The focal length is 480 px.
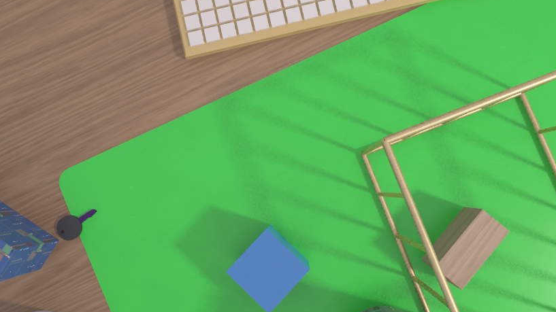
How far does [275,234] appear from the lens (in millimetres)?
504

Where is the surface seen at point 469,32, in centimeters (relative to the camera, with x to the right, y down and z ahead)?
(22.0, -14.2, 54.5)

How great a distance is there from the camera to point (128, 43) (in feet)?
1.849

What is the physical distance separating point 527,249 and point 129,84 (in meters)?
0.488

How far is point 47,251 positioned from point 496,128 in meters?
0.523

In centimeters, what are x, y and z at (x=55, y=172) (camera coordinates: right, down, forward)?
(-25.8, 1.9, 55.6)

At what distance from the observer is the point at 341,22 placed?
1.801 ft

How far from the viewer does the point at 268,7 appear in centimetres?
54.1

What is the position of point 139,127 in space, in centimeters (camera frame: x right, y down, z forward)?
(-16.0, -3.3, 55.6)

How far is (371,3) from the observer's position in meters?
0.536

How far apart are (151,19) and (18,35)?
160 mm

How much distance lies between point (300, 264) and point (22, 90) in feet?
1.258

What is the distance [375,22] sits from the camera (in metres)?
0.552

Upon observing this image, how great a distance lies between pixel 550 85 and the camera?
53.7 centimetres

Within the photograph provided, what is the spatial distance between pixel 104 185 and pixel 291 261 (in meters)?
0.237

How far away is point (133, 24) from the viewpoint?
0.565 metres

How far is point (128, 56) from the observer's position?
1.845 feet

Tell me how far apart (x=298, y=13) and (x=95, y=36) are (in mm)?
241
